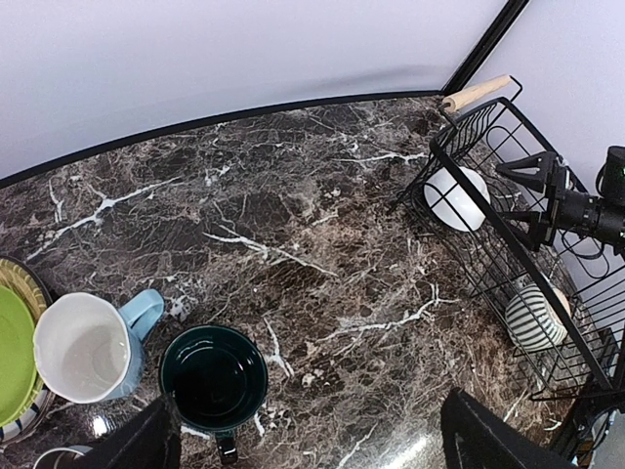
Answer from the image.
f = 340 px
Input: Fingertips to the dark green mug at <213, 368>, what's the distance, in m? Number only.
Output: 0.256
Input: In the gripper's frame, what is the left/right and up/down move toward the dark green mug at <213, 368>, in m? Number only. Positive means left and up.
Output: 0.096, -0.165
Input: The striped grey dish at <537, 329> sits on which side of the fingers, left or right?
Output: right
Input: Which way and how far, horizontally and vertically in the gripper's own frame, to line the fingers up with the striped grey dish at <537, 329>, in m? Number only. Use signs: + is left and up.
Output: -0.311, -0.176
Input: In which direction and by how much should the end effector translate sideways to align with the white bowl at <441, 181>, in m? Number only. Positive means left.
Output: -0.193
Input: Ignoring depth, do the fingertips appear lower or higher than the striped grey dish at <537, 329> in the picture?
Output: lower
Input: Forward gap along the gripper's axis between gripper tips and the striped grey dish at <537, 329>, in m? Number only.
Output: 0.221
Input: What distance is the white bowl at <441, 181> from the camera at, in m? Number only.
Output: 0.451
